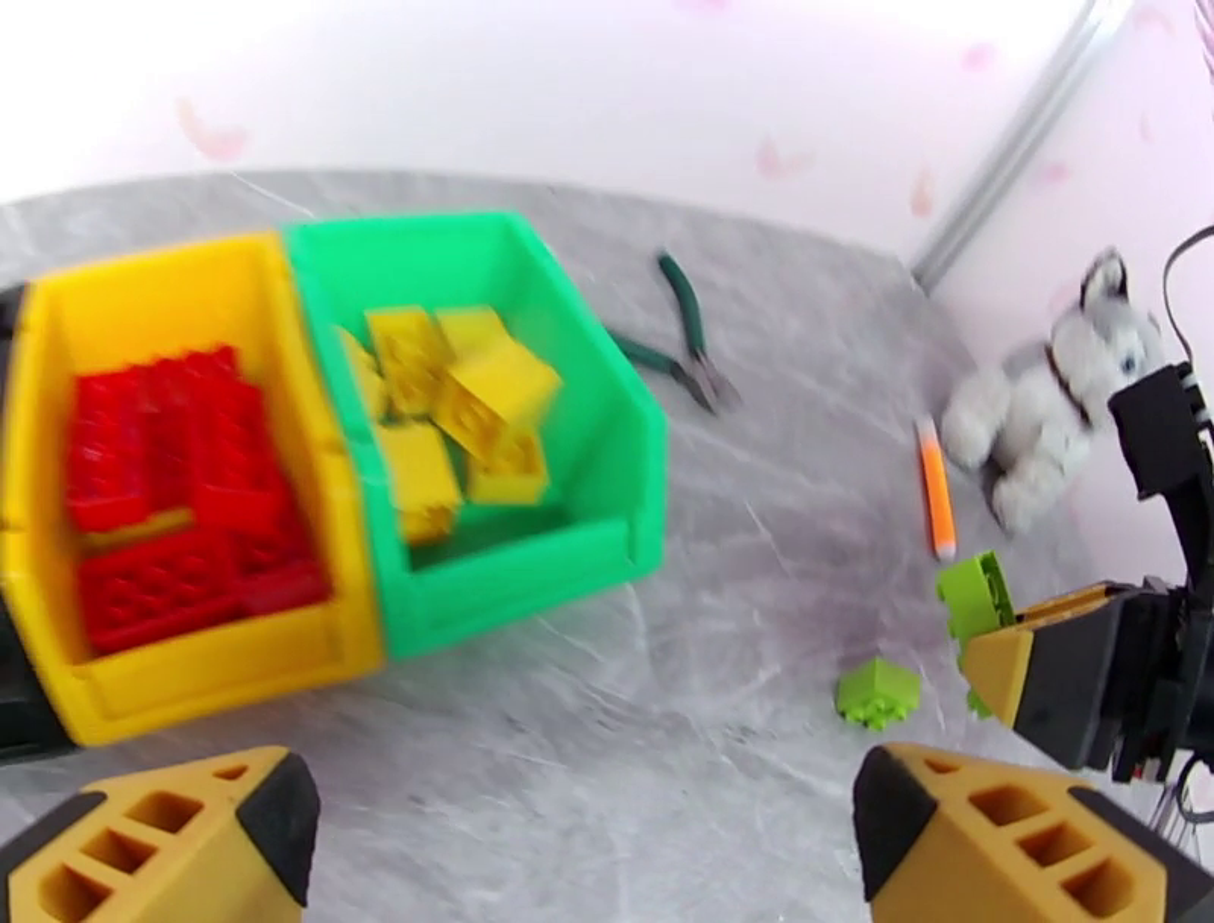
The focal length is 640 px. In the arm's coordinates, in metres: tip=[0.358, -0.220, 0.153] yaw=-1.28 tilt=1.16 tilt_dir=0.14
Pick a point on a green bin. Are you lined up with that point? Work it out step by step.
Green bin: at (471, 245)
Going straight down, the gripper lands at: (457, 843)
Error right in the picture ≈ -0.035 m (measured in the arm's xy plane; from this camera angle, the point appears right of the landing spot)
Error up in the picture ≈ 0.249 m
Picture right, in the arm's axes = (cos(yaw), sin(yaw)) = (cos(-1.28), sin(-1.28)) = (0.287, -0.958)
Picture up, in the arm's axes = (-sin(yaw), cos(yaw)) = (0.958, 0.287)
Move = error right × picture right + error up × picture up = -0.035 × (0.287, -0.958) + 0.249 × (0.958, 0.287) = (0.228, 0.105) m
Target = tip + move = (0.358, -0.220) + (0.228, 0.105) = (0.586, -0.115) m
Distance to move = √(0.228² + 0.105²) = 0.251 m
Lined up (within 0.02 m)? 0.251 ≥ 0.02, so no
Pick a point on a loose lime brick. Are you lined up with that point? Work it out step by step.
Loose lime brick: at (877, 693)
Going straight down, the gripper lands at: (457, 843)
Error right in the picture ≈ 0.186 m
Error up in the picture ≈ 0.066 m
Picture right, in the arm's axes = (cos(yaw), sin(yaw)) = (cos(-1.28), sin(-1.28)) = (0.287, -0.958)
Picture up, in the arm's axes = (-sin(yaw), cos(yaw)) = (0.958, 0.287)
Move = error right × picture right + error up × picture up = 0.186 × (0.287, -0.958) + 0.066 × (0.958, 0.287) = (0.117, -0.159) m
Target = tip + move = (0.358, -0.220) + (0.117, -0.159) = (0.475, -0.379) m
Distance to move = √(0.117² + (-0.159)²) = 0.197 m
Lined up (within 0.02 m)? 0.197 ≥ 0.02, so no
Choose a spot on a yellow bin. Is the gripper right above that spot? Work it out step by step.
Yellow bin: at (196, 296)
Going straight down, the gripper lands at: (457, 843)
Error right in the picture ≈ -0.151 m
Error up in the picture ≈ 0.182 m
Picture right, in the arm's axes = (cos(yaw), sin(yaw)) = (cos(-1.28), sin(-1.28)) = (0.287, -0.958)
Picture up, in the arm's axes = (-sin(yaw), cos(yaw)) = (0.958, 0.287)
Move = error right × picture right + error up × picture up = -0.151 × (0.287, -0.958) + 0.182 × (0.958, 0.287) = (0.131, 0.197) m
Target = tip + move = (0.358, -0.220) + (0.131, 0.197) = (0.489, -0.023) m
Distance to move = √(0.131² + 0.197²) = 0.237 m
Lined up (within 0.02 m)? 0.237 ≥ 0.02, so no
